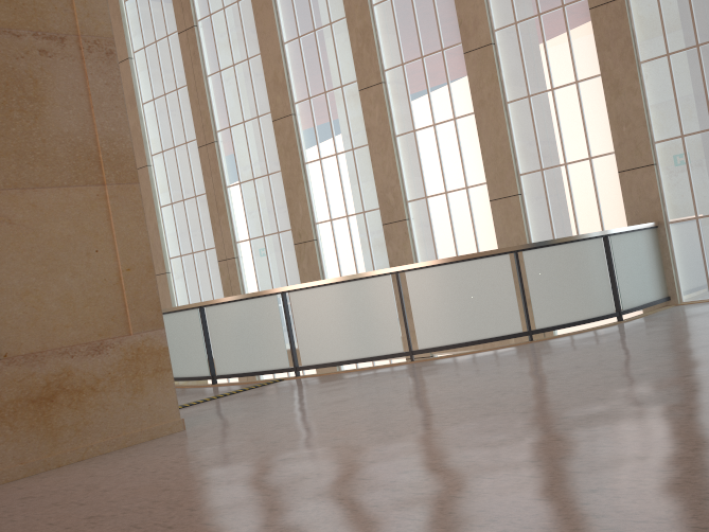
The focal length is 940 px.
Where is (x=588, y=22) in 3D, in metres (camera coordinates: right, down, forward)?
(4.99, -5.18, 19.99)

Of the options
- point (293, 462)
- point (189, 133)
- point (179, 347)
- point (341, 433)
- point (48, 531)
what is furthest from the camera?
point (189, 133)

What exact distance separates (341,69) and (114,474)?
1625cm

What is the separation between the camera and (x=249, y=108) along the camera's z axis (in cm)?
2705

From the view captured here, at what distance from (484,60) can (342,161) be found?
5.09m

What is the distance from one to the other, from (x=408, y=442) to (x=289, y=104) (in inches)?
704

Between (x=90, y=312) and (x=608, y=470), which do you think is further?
(x=90, y=312)

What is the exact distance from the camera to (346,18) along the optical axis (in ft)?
79.3

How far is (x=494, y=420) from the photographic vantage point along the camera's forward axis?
9539mm

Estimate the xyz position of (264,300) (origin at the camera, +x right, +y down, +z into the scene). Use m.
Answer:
(-1.76, 0.67, 18.34)

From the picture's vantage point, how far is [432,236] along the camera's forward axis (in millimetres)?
23220

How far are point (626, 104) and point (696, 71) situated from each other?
1.52 metres

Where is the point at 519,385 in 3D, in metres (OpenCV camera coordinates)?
(2.07, 1.50, 11.72)

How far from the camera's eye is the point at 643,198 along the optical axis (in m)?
19.4

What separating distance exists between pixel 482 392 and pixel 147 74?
2143 centimetres

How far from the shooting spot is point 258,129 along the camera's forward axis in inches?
1060

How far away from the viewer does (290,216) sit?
26.2 m

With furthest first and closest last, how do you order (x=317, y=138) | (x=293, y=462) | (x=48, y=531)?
(x=317, y=138) → (x=293, y=462) → (x=48, y=531)

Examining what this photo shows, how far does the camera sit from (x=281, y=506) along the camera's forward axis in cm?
738

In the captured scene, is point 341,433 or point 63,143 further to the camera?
point 63,143

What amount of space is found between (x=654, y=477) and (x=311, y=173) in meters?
20.1

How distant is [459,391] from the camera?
1212cm

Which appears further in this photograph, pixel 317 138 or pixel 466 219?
pixel 317 138
